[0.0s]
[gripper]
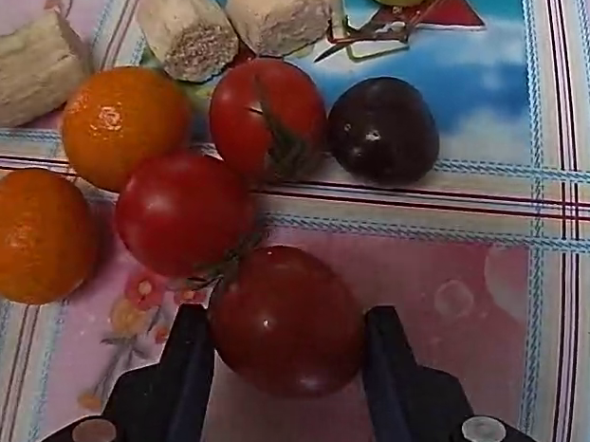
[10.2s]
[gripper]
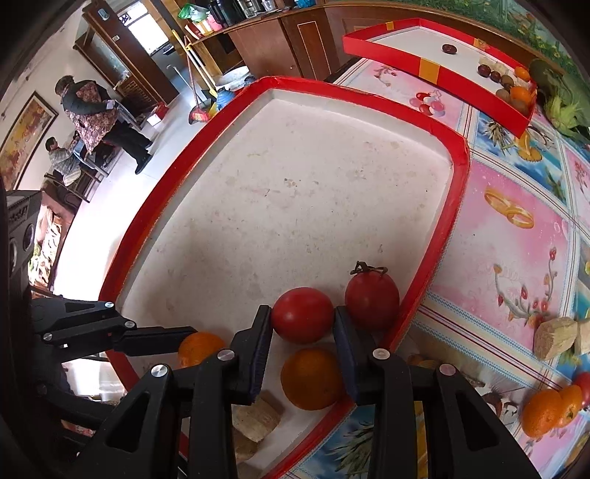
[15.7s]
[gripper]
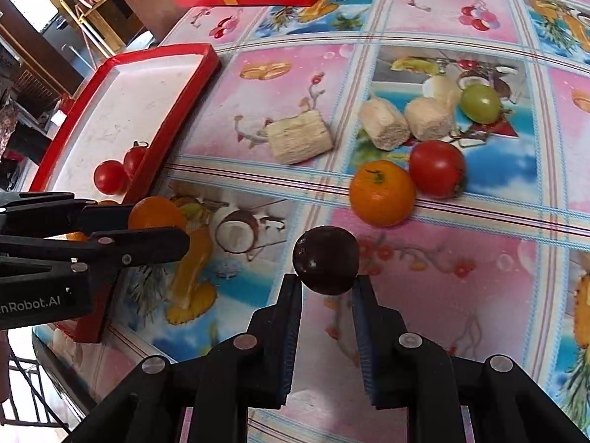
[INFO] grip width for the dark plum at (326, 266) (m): 0.026
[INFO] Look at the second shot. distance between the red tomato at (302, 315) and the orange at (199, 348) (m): 0.065
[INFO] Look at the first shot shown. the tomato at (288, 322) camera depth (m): 0.104
